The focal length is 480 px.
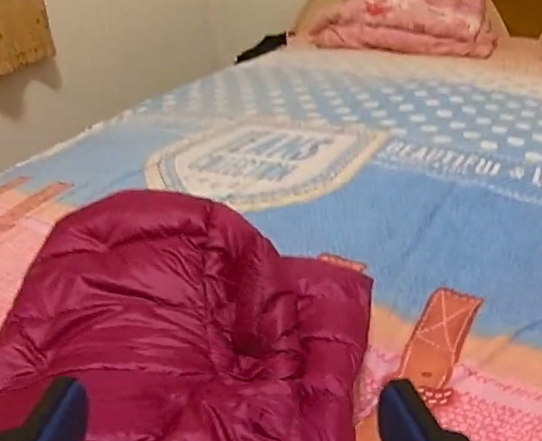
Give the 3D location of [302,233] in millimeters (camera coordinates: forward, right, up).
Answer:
(391, 26, -11)

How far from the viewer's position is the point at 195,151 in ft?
1.89

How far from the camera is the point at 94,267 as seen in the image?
282 mm

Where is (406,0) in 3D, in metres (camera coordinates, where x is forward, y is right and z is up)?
(1.217, 0.397, 0.633)

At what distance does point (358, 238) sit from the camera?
0.38 meters

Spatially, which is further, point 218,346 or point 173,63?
point 173,63

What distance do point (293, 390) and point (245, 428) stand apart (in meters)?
0.04

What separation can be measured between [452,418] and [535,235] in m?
0.22

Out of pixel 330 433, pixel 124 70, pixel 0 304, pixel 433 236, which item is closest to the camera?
pixel 330 433

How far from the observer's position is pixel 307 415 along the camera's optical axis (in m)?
0.21

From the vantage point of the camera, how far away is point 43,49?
1290mm

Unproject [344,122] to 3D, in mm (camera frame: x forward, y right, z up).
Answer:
(634, 102, 135)

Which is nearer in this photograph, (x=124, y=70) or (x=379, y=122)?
(x=379, y=122)

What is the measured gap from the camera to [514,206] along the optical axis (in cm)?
40.9

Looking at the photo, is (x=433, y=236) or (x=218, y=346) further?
(x=433, y=236)

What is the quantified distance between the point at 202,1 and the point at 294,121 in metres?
1.61

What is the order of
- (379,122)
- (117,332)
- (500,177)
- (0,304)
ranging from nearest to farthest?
(117,332), (0,304), (500,177), (379,122)

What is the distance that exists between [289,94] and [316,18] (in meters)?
0.68

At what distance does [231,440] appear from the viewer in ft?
0.58

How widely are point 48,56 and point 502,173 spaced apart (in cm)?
135.3

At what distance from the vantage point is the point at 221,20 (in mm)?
2051

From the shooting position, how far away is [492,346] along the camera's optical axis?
0.865 ft

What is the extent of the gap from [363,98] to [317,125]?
16.1 centimetres
